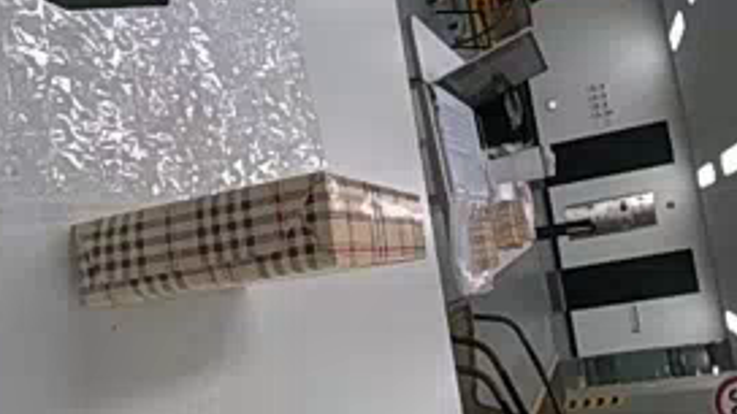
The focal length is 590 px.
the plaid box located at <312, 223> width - 3.2 cm.
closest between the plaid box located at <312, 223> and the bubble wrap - The plaid box.
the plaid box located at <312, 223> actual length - 13.7 cm.
